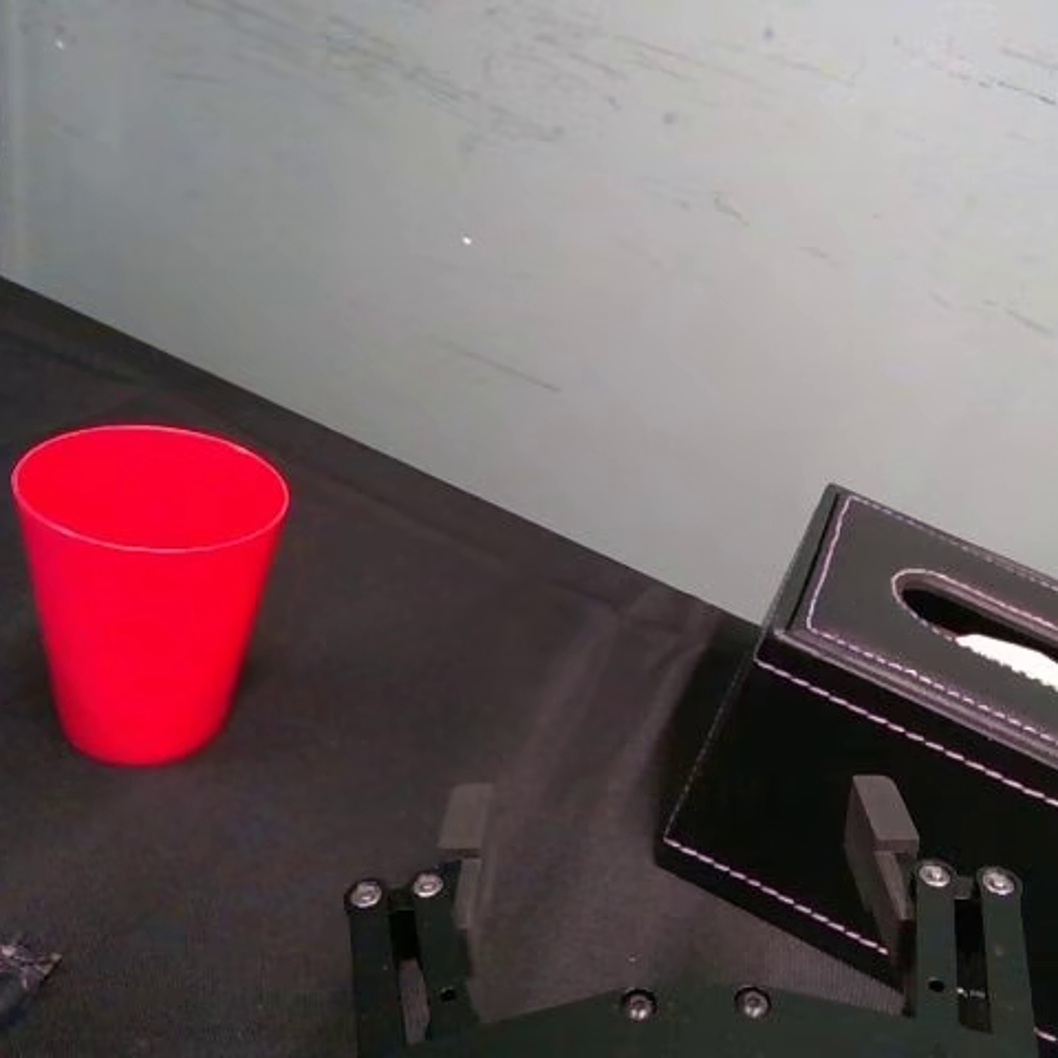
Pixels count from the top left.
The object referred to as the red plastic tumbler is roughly 9.3 cm long.
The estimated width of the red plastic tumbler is 5.6 cm.
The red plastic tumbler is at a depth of 25.9 cm.
